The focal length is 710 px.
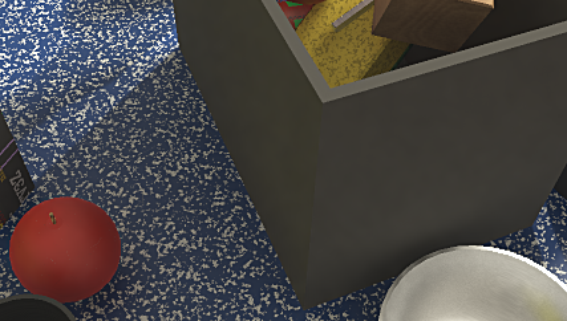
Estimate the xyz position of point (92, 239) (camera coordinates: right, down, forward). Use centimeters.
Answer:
(-12.8, 5.3, 47.7)

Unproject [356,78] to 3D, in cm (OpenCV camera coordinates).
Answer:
(5.1, -5.6, 49.4)

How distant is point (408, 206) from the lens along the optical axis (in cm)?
45.4

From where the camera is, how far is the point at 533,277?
49.4 cm

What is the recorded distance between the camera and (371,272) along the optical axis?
509 mm

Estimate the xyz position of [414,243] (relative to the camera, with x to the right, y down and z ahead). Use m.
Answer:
(0.094, 0.059, 0.501)

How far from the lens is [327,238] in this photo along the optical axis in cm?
44.4

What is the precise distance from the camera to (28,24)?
2.290ft

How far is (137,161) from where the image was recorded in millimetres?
596

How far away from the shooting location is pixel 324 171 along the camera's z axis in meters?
0.386

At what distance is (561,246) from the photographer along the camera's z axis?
551 millimetres

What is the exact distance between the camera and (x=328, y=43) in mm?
509
